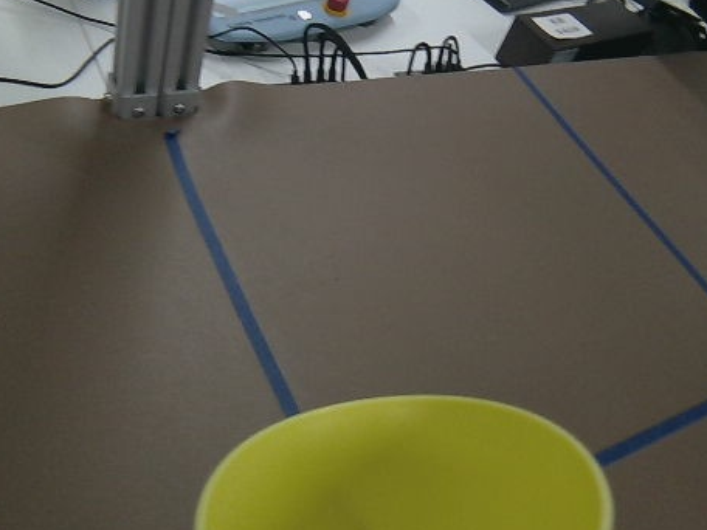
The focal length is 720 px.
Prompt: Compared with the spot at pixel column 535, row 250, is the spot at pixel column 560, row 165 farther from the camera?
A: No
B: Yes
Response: B

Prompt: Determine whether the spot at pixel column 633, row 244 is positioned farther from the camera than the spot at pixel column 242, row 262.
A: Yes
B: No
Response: A

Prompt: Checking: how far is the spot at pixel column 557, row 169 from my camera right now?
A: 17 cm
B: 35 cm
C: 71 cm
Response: C

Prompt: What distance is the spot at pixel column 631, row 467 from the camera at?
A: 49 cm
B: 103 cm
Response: A

